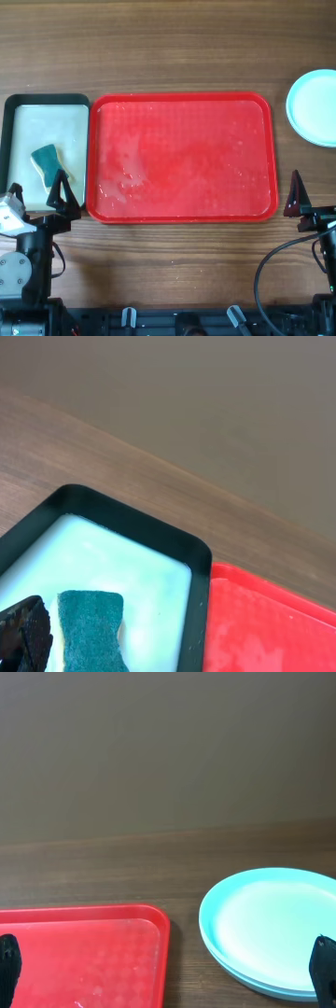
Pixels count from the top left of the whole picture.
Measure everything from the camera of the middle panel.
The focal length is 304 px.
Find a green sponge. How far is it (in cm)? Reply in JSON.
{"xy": [92, 625], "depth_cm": 23.4}
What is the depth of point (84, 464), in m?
0.466
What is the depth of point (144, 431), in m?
0.585
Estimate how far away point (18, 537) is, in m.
0.267
